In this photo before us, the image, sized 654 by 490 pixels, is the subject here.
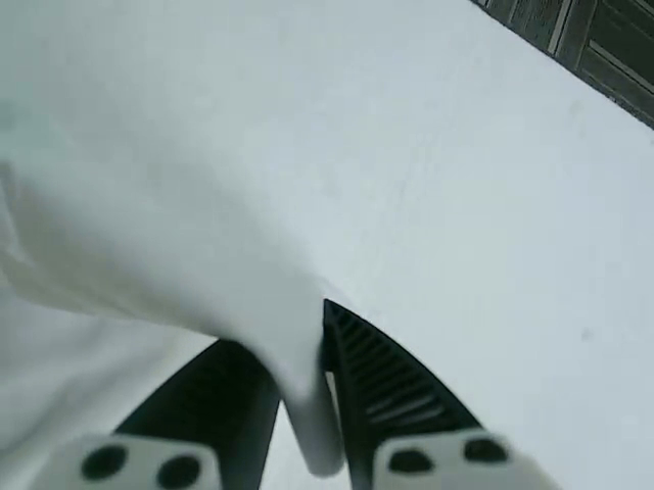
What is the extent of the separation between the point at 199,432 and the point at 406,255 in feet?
0.574

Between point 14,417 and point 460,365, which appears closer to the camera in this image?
point 14,417

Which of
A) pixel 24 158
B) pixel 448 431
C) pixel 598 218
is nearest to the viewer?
pixel 448 431

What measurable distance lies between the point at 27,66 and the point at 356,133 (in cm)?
15.1

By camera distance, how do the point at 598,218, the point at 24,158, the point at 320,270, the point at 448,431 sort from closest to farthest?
1. the point at 448,431
2. the point at 24,158
3. the point at 320,270
4. the point at 598,218

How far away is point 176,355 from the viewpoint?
0.207 meters

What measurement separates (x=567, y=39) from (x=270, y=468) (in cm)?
141.2

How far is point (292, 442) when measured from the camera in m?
0.218

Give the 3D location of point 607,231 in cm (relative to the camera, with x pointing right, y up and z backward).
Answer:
(16.9, 0.9, -28.8)

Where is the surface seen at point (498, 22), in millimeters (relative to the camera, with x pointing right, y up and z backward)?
(97, 133, -277)

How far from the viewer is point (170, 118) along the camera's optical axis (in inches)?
8.41

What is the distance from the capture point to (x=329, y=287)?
0.230 metres

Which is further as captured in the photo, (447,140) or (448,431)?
(447,140)

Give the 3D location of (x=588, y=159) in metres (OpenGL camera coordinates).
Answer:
(0.157, 0.053, -0.289)

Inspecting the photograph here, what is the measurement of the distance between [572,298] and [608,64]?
1.322 m

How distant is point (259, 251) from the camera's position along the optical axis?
0.219 meters

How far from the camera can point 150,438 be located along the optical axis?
80 millimetres

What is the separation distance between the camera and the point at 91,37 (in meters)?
0.206

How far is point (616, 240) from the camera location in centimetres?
29.0

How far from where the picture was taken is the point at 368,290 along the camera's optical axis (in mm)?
236

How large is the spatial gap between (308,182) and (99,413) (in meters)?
0.139

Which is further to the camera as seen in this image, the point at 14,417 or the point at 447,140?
the point at 447,140

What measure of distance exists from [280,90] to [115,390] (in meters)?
0.158
